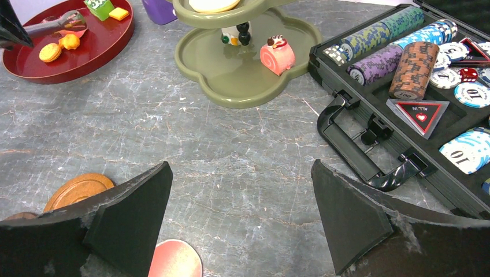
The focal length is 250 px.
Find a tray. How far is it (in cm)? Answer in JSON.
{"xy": [218, 64], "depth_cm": 47.1}
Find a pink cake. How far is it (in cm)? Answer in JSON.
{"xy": [276, 51], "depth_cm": 40.4}
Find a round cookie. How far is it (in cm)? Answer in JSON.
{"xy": [49, 52], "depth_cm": 54.8}
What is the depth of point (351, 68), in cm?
35.6
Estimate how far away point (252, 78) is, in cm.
44.1
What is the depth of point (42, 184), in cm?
38.9
